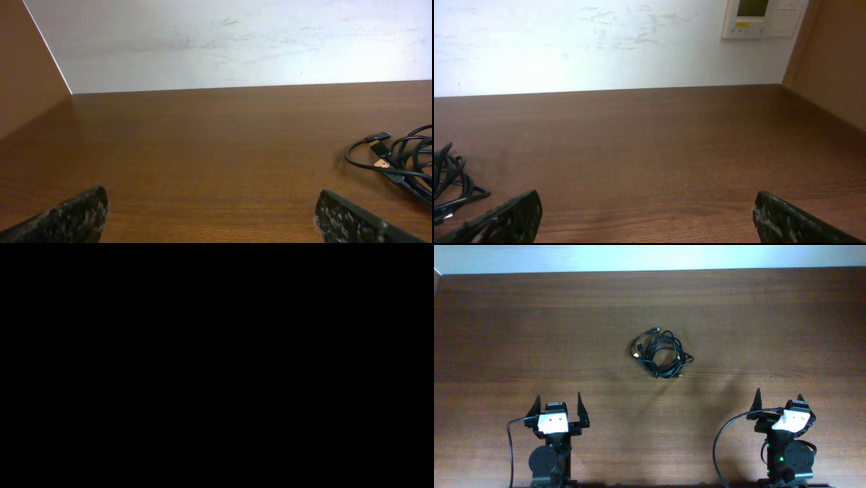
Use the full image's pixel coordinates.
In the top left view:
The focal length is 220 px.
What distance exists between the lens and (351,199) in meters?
0.28

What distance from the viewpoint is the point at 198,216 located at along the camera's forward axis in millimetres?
285

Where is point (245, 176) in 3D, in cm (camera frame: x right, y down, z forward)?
(4.4, 8.3, 33.7)

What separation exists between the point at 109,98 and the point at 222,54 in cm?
35.6

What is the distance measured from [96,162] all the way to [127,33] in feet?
1.20

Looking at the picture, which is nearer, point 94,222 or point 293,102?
point 94,222

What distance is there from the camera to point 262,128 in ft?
1.45

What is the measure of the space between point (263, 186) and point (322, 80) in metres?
0.41

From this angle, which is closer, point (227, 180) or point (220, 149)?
point (227, 180)

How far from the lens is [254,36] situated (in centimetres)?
55.5

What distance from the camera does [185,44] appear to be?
58.7cm

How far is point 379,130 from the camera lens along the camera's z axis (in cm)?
40.2

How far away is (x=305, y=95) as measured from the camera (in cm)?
55.1

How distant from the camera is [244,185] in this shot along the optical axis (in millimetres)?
321

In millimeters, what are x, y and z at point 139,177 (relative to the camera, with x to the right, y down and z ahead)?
(-126, 90, 357)

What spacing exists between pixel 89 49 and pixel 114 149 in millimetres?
366

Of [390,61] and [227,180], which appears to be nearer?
[227,180]
